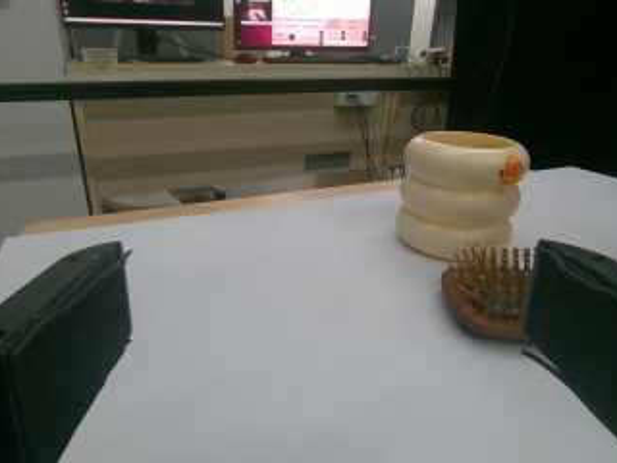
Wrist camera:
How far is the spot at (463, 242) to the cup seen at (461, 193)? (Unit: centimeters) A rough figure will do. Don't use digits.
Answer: Four centimetres.
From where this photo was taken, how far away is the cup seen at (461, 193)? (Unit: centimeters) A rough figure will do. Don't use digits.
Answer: Thirty-five centimetres.
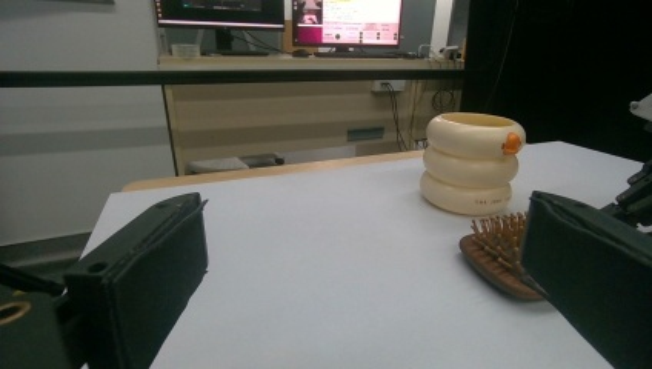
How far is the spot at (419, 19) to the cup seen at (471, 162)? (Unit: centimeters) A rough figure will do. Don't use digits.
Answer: Four hundred ninety-three centimetres.
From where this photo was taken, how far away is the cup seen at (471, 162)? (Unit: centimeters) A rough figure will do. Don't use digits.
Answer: Thirty-five centimetres.
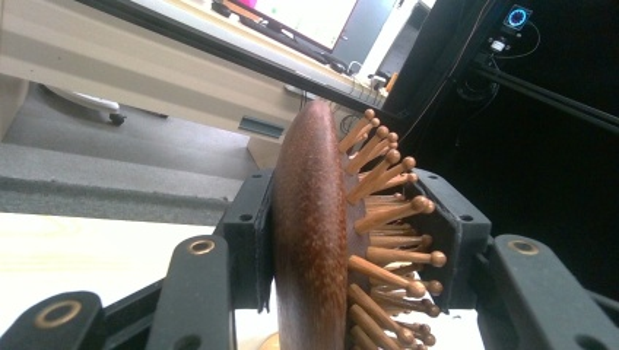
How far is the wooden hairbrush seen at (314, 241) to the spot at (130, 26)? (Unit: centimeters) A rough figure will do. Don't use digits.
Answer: One hundred twenty-three centimetres.
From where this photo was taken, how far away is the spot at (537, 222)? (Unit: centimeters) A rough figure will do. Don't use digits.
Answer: One hundred eight centimetres.
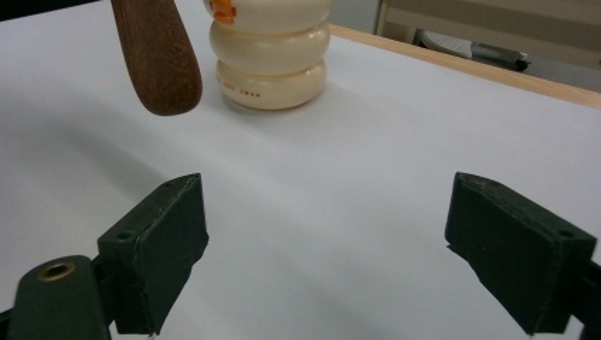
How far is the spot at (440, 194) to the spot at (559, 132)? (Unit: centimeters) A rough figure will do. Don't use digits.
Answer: Fifteen centimetres.
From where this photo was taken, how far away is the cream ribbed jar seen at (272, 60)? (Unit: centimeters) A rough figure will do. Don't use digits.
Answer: Twenty-four centimetres.
